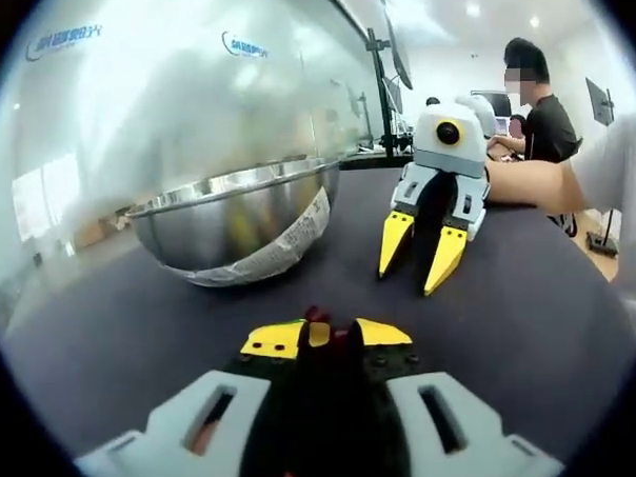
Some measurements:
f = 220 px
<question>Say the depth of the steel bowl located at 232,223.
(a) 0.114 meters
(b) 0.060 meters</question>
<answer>a</answer>
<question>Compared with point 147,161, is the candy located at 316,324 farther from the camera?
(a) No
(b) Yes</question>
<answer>a</answer>
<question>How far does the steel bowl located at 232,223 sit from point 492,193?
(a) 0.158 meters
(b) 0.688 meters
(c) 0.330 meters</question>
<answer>c</answer>
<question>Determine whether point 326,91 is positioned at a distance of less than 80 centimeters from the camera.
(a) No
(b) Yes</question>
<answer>a</answer>
